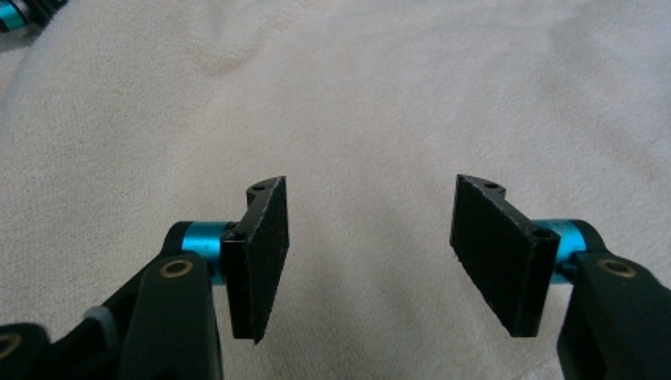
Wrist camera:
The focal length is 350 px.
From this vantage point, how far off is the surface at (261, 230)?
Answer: ~7.8 centimeters
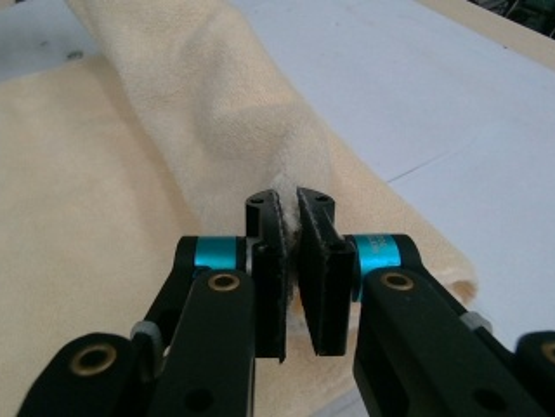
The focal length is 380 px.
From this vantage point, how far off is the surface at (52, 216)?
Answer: ~23.5 centimeters
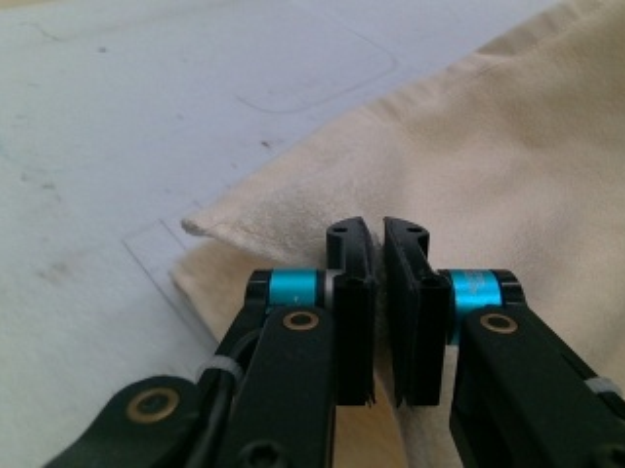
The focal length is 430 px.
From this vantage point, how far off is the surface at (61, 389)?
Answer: ~15.3 centimeters
